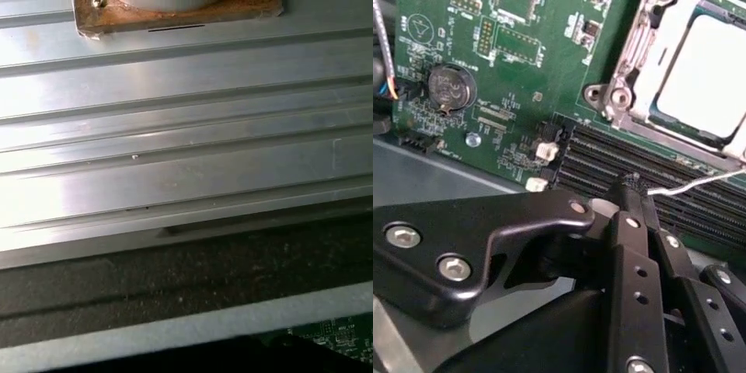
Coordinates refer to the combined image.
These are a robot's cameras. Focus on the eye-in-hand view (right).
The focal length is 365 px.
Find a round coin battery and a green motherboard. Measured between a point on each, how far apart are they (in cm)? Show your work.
Round coin battery: at (450, 87), depth ~ 17.4 cm
Green motherboard: at (522, 54), depth ~ 16.8 cm
Difference in the image plane ~ 3.8 cm
Depth difference = 17.4 - 16.8 = 0.6 cm
Straight-line distance = sqrt(difference in the image plane**2 + depth difference**2) = sqrt(3.8**2 + 0.6**2) = 3.8 cm
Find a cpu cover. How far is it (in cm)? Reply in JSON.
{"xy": [627, 68], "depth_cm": 16.1}
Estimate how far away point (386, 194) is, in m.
0.167
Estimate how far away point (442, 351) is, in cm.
6.6
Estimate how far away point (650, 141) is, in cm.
18.3
